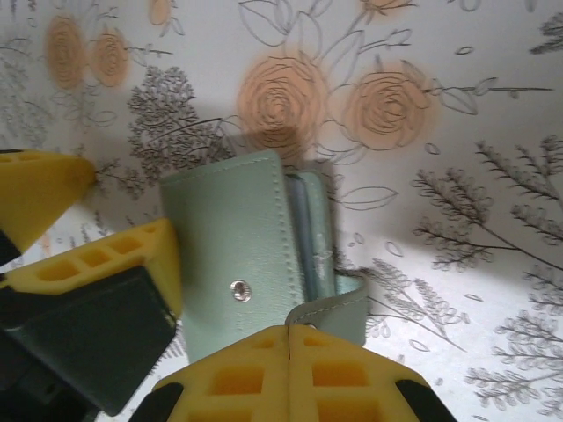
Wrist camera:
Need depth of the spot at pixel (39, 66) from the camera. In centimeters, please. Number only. 21.0
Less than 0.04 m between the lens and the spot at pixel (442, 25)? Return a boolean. false
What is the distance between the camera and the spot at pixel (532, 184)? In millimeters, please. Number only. 99
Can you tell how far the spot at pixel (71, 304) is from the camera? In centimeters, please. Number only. 9.4
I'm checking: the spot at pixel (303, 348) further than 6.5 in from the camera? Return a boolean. false
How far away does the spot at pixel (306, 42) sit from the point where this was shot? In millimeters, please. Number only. 125
